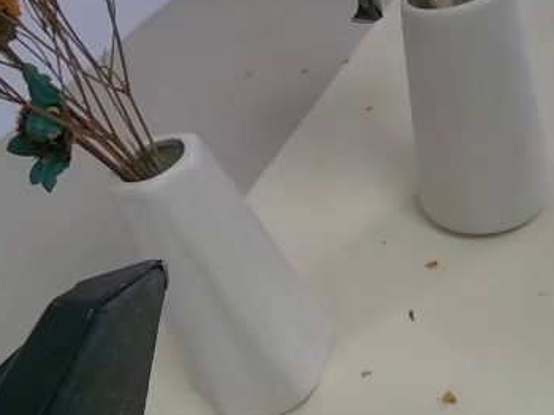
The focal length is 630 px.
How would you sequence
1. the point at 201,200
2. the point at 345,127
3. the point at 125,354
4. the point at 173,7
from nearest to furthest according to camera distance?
the point at 125,354
the point at 201,200
the point at 345,127
the point at 173,7

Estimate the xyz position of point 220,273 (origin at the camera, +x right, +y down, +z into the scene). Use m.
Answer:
(-0.024, 0.029, 0.269)

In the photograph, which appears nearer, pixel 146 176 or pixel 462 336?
pixel 146 176

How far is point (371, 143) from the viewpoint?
0.485m

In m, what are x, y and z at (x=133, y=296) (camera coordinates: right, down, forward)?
(-0.020, 0.013, 0.089)

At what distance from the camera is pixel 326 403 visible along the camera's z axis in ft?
1.030

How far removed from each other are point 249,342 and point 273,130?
295 mm

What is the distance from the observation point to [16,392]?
0.216 feet

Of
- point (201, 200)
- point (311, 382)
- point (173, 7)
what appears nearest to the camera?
point (201, 200)

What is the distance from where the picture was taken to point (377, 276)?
0.371 meters

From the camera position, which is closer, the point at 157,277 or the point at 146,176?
the point at 157,277

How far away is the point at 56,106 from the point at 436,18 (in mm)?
179

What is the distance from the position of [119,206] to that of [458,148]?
0.594 feet

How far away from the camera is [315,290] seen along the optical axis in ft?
1.246

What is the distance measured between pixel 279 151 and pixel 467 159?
214 mm

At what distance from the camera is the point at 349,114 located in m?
0.530

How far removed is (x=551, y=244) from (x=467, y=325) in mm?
72

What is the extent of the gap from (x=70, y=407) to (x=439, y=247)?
1.078ft

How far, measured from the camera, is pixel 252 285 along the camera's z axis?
281 millimetres

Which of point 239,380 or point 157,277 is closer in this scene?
point 157,277

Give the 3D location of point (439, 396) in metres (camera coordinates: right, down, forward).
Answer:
(0.079, 0.092, 0.294)

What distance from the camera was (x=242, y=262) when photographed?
0.277 metres

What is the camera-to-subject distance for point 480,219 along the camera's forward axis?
35.2cm
